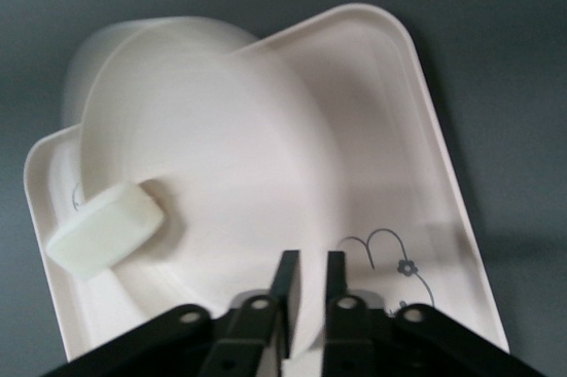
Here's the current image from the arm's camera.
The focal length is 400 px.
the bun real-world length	2.8 in
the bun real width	1.7 in
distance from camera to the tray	8.5 in
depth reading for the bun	9.7 in
